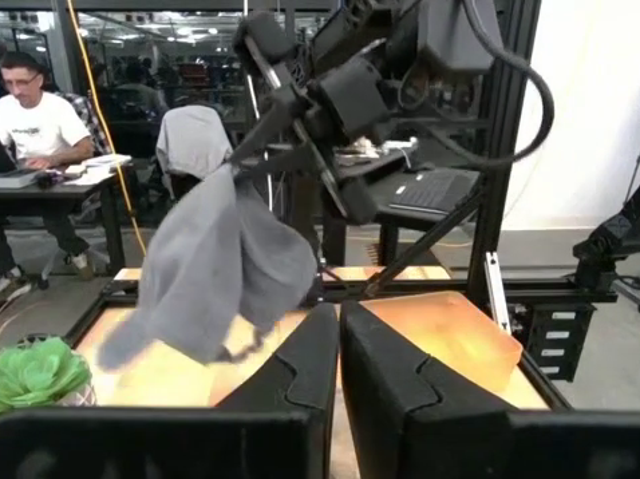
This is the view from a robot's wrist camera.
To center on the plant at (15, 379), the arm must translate left.
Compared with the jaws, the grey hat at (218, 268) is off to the left.
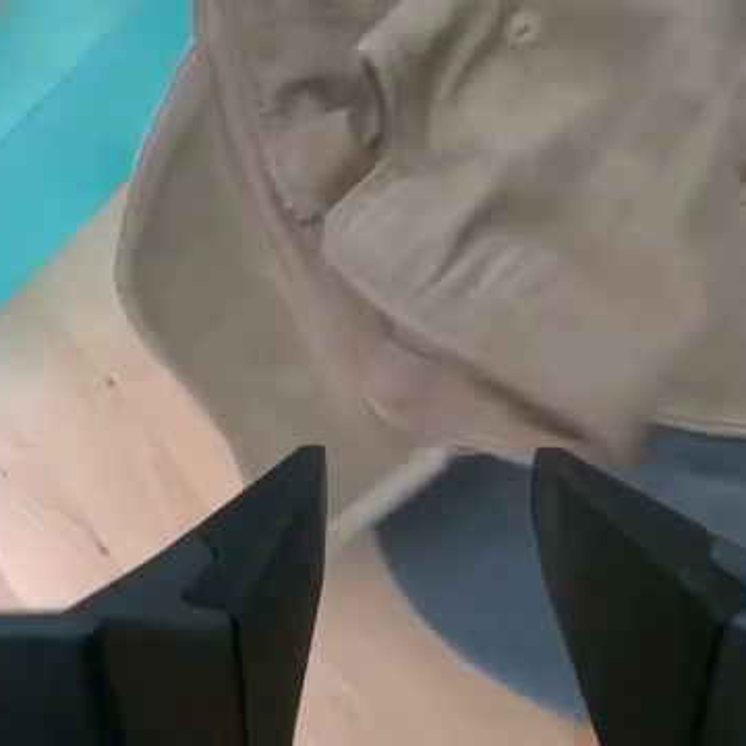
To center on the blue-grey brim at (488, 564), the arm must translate right.
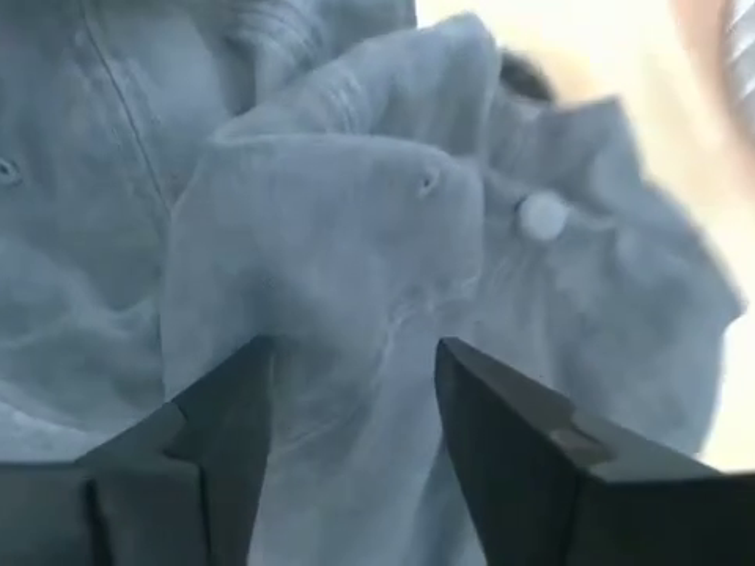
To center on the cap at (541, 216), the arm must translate right.
